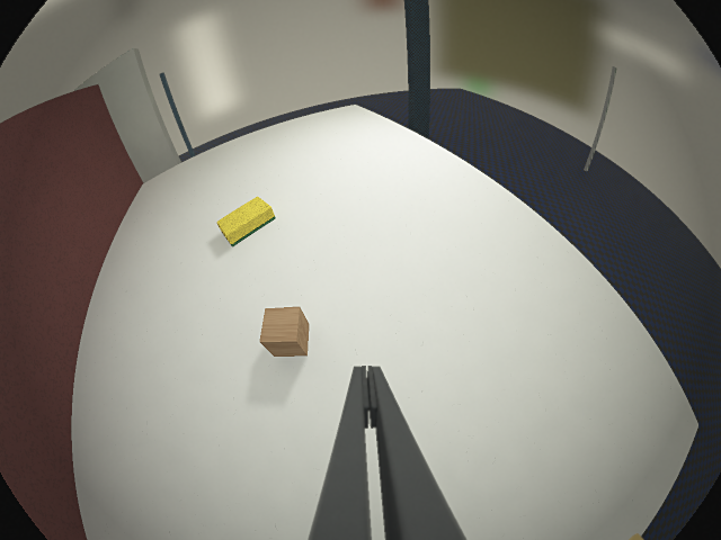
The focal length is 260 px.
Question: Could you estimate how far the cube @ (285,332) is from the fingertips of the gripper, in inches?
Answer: 7.4 inches

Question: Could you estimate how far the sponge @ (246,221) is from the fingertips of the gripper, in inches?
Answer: 16.8 inches

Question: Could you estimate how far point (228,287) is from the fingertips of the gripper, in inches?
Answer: 14.0 inches

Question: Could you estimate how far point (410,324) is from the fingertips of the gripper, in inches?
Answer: 8.5 inches

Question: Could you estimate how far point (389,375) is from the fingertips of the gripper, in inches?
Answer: 7.3 inches

